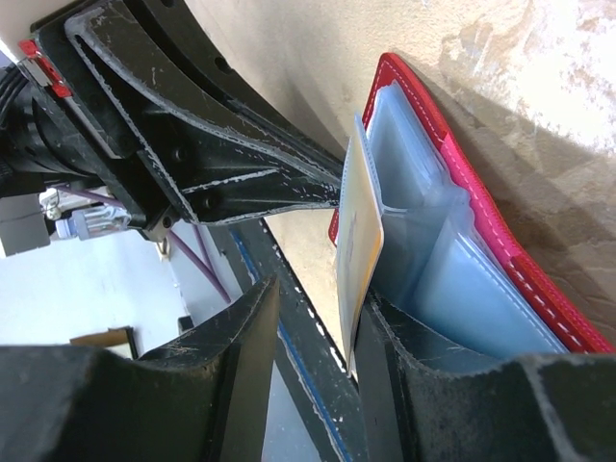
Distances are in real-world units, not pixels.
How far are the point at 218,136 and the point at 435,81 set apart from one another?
84 millimetres

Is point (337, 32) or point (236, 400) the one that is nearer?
point (236, 400)

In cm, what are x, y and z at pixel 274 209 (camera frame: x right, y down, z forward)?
(-1.9, -1.3, 18.0)

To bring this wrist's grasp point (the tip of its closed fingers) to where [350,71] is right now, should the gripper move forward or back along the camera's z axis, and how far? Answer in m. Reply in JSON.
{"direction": "forward", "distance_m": 0.018}

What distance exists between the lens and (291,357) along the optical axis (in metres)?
0.308

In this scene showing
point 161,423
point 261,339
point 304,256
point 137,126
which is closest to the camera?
point 161,423

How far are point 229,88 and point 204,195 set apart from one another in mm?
53

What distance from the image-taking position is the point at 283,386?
34.5cm

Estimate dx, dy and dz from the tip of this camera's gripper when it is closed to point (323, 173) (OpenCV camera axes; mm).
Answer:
(5, -45, 13)

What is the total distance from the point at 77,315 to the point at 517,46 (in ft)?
9.261

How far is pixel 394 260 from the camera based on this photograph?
0.130 m

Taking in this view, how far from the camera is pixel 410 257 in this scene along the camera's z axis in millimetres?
125

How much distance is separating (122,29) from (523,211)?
147 millimetres

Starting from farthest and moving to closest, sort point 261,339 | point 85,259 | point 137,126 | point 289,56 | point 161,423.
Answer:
1. point 85,259
2. point 289,56
3. point 137,126
4. point 261,339
5. point 161,423

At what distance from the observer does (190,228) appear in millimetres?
532

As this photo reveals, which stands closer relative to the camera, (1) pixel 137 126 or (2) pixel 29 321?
(1) pixel 137 126

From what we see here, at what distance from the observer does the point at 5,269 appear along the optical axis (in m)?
2.440

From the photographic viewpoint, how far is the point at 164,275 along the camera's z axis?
106.22 inches

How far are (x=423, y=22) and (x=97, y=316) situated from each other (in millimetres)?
2761

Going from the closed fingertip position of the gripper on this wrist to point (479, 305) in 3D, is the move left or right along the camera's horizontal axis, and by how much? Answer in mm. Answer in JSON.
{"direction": "right", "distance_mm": 46}

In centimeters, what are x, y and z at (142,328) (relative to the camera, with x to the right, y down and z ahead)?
(-112.0, 59.5, 243.9)

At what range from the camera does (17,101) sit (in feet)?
0.571

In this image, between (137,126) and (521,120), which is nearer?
(521,120)

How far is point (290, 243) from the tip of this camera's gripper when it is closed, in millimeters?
125

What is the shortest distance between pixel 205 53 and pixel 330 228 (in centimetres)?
10.5

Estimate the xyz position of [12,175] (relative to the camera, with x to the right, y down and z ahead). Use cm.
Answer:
(-17.7, -3.6, 21.9)

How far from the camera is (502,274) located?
0.099 m
